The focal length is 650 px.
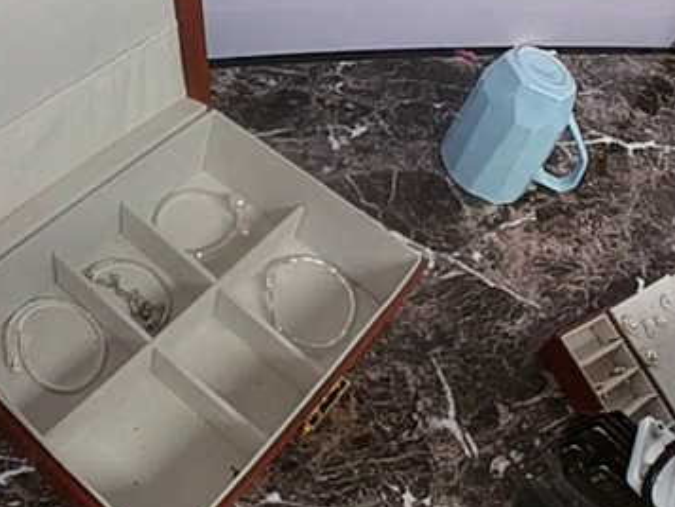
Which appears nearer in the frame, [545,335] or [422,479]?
[422,479]

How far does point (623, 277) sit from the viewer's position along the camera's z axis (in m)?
0.517

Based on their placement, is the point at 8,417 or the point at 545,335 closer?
the point at 8,417

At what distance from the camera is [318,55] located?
601mm

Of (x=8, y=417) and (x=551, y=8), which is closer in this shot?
(x=8, y=417)

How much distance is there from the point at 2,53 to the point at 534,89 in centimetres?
35.0

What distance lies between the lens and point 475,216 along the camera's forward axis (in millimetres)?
507

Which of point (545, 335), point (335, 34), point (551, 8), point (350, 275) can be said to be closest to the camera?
point (350, 275)

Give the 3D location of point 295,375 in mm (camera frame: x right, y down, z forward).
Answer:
(-23, 69, 366)

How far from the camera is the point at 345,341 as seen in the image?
402 millimetres

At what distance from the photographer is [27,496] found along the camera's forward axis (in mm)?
296

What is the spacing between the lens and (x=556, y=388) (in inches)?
17.08

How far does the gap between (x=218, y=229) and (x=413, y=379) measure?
0.523ft

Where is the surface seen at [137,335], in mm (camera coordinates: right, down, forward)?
(-106, 45, 335)

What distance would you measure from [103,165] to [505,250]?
30.5 centimetres

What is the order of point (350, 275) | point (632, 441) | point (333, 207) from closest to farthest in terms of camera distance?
point (632, 441) → point (333, 207) → point (350, 275)

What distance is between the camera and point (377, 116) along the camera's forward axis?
545 mm

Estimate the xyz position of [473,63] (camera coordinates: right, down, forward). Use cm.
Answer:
(14.3, -19.0, 63.8)

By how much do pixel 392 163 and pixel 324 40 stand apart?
16.2cm

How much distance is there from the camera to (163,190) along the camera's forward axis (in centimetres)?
41.5

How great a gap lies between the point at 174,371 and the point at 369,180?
23.0cm

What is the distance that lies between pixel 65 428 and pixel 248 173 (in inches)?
8.06

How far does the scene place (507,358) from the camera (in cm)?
43.7
